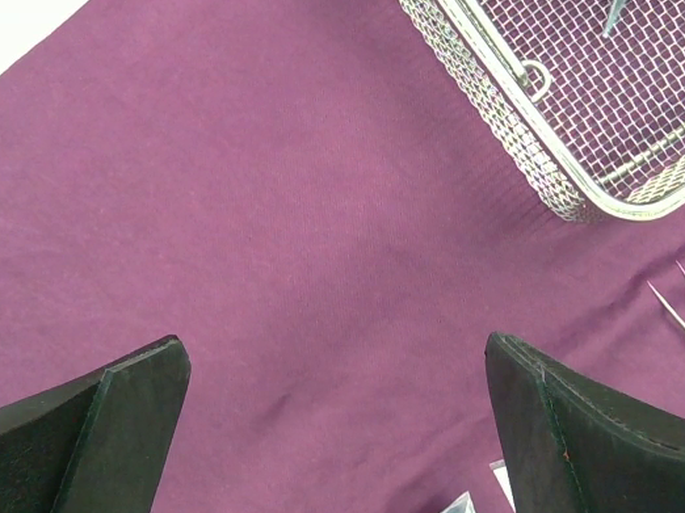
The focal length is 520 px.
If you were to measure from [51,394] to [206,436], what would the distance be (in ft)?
0.63

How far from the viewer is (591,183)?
0.644ft

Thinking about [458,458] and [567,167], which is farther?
[458,458]

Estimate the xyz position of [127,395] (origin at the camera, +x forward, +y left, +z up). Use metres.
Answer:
(0.110, 0.046, -0.030)

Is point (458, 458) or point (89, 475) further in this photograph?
point (458, 458)

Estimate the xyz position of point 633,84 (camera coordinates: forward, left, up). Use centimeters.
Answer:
(25.9, -14.8, 8.7)

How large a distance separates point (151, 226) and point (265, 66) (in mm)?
105

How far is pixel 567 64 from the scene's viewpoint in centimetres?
26.3

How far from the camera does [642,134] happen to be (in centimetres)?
25.9

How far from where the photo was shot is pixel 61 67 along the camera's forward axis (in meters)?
0.29

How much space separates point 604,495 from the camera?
0.252 ft

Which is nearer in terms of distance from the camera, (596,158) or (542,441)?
(542,441)

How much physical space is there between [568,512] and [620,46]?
253mm

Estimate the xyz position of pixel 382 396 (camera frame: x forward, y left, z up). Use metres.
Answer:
(0.268, -0.021, -0.074)

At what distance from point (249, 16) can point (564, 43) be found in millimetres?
165

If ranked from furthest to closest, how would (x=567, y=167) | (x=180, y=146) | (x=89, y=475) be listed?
1. (x=180, y=146)
2. (x=567, y=167)
3. (x=89, y=475)

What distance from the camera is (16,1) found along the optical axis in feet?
0.96

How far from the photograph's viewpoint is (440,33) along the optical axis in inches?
9.40

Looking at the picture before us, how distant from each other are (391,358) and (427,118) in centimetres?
12.7

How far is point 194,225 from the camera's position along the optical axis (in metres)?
0.28

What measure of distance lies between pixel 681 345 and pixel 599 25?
170mm

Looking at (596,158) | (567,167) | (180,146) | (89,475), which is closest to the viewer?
(89,475)

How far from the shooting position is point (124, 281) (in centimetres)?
28.3
